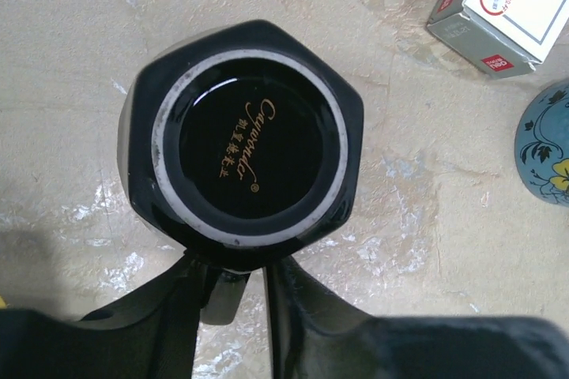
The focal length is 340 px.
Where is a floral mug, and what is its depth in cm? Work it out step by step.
Position in the image: (552, 132)
Edge pixels: (552, 86), (552, 203)
Span in pixels = 203 − 86 = 117 px
Physical span ≈ 7.2 cm
Depth = focal length × physical span / span in pixels = 340 × 7.2 / 117 = 20.9 cm
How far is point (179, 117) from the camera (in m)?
0.087
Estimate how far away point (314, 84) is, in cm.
8.9
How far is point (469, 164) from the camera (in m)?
0.212
